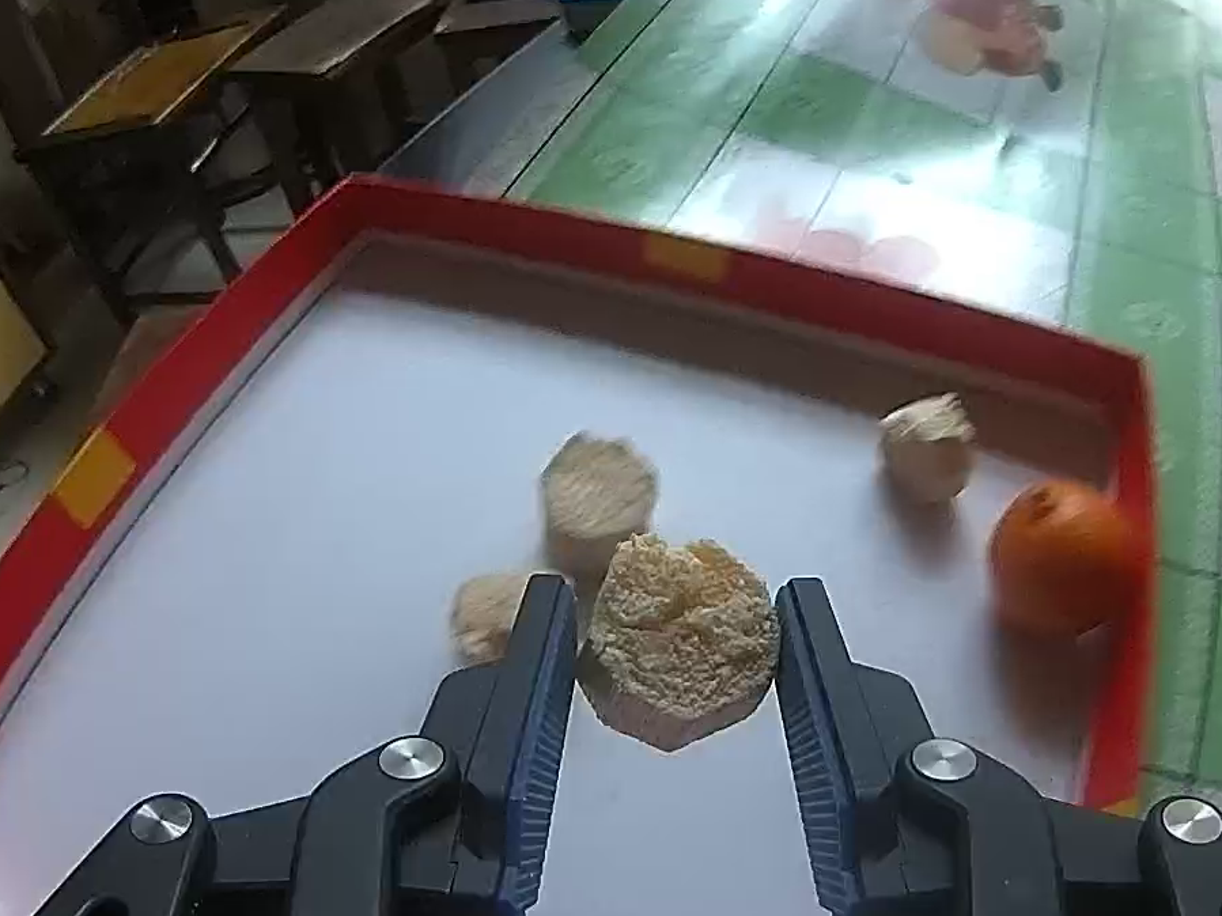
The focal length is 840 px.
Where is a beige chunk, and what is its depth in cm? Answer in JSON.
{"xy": [684, 632], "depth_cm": 11.0}
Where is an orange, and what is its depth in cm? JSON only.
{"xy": [1070, 559], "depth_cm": 16.0}
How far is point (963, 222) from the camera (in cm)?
29.0
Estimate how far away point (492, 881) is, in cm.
6.7
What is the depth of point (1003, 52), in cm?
35.2
